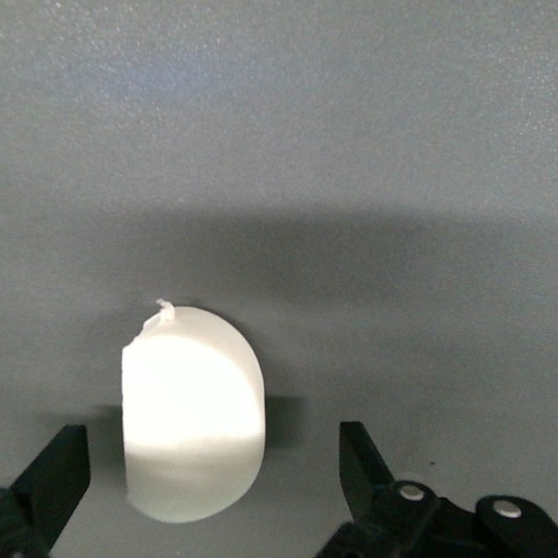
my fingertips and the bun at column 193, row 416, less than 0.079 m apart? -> yes
